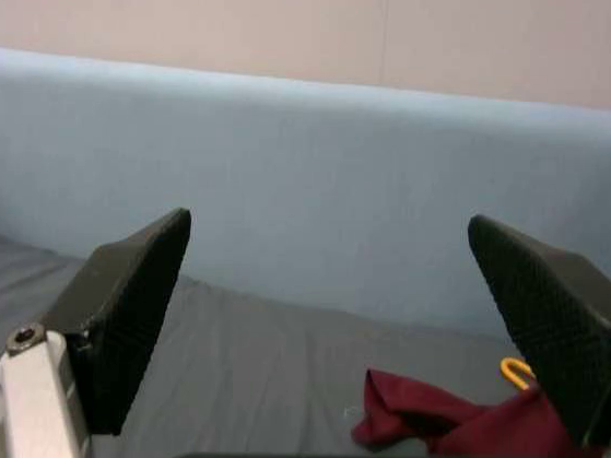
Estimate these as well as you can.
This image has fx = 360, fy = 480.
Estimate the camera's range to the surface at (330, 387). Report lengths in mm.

560

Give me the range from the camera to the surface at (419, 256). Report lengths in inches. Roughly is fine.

30

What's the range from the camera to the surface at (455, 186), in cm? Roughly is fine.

72

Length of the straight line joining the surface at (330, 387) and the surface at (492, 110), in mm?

511

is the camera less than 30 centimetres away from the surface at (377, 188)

no

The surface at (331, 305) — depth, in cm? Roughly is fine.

80

